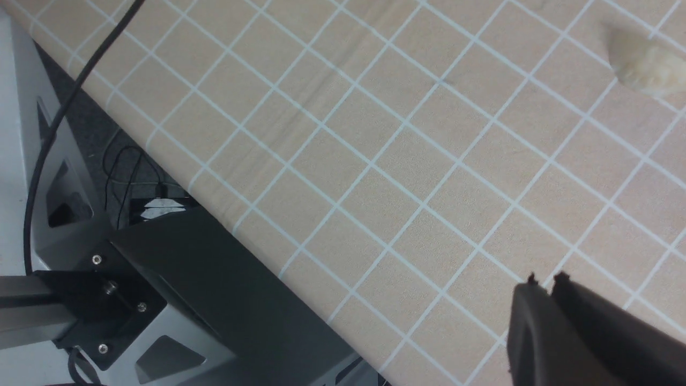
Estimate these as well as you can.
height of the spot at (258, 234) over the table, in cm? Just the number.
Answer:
0
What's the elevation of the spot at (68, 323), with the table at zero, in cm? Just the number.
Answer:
7
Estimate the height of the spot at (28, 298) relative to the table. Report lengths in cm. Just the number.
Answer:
8
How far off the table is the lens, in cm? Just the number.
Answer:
35
